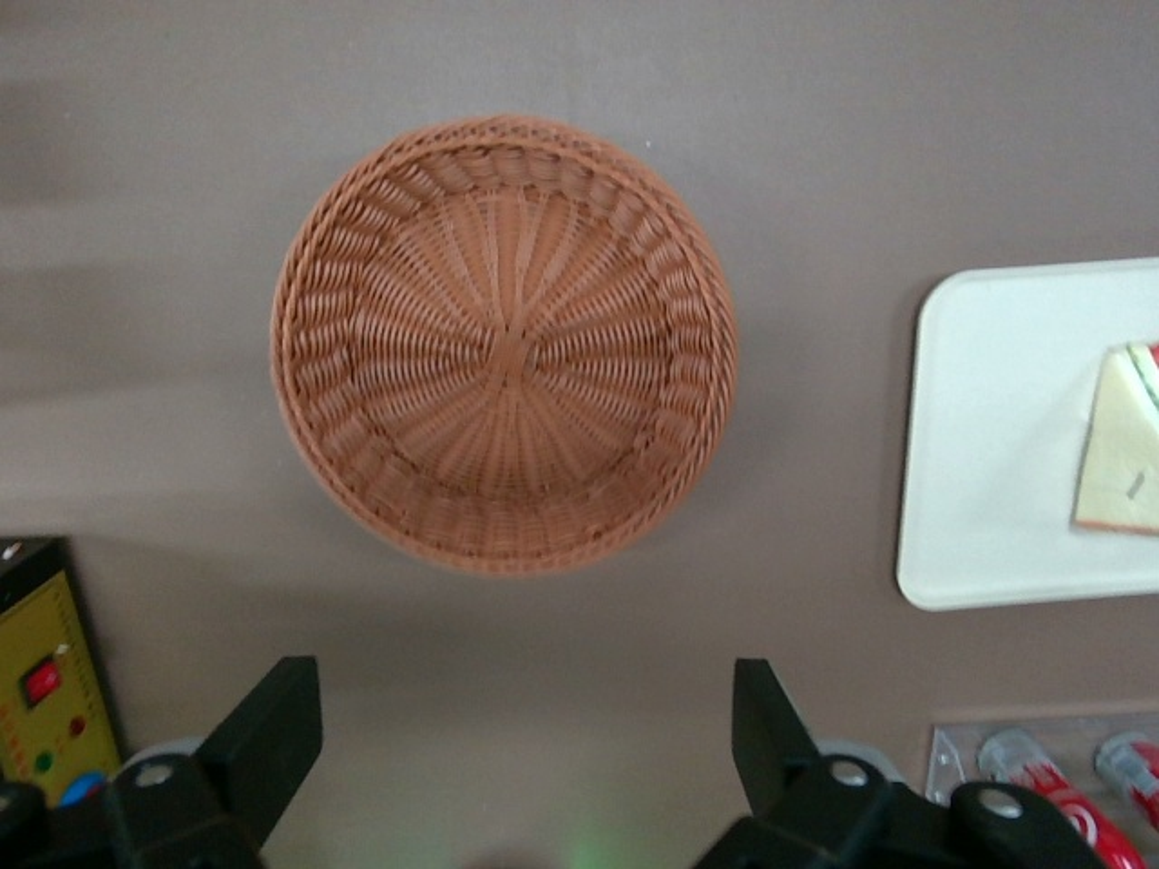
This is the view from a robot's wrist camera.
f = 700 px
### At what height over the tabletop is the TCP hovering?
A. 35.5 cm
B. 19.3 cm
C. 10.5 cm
A

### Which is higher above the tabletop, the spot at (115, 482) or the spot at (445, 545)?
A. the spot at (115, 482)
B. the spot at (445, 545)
B

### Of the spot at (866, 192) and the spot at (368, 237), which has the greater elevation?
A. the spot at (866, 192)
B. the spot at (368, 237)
B

